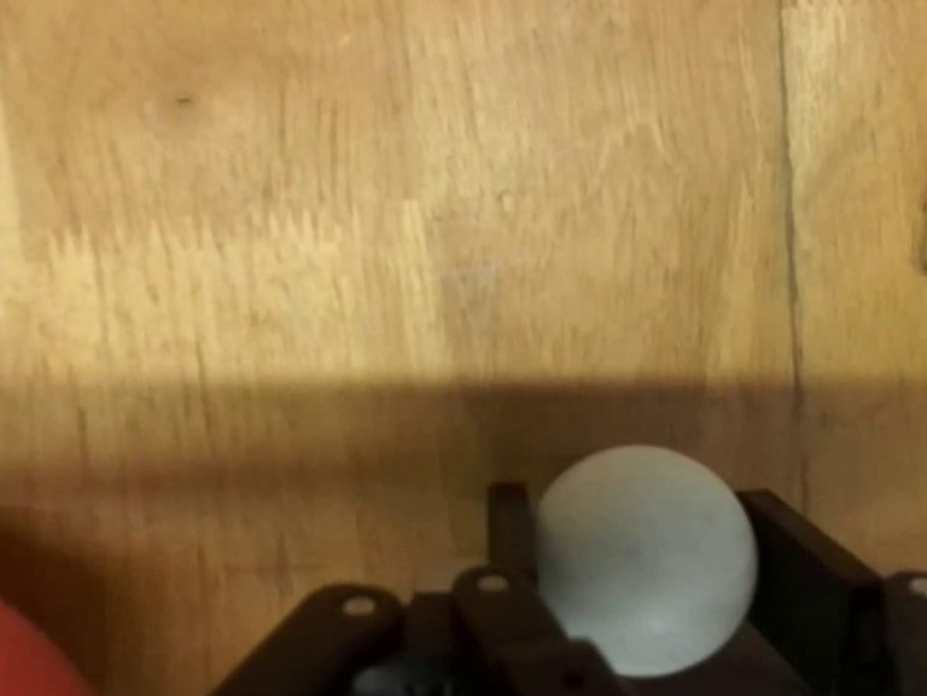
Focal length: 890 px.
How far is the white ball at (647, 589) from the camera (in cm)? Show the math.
Actual size ≈ 4.0 cm
Edges: (645, 446), (649, 675)
Size in the image = √((649 - 645)² + (675 - 446)²) = 229 px
Distance from the camera = focal length × actual size / size in the image = 890 × 4.0 / 229 = 15.5 cm
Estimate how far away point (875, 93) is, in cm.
18.3
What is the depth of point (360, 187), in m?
0.173
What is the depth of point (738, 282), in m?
0.183
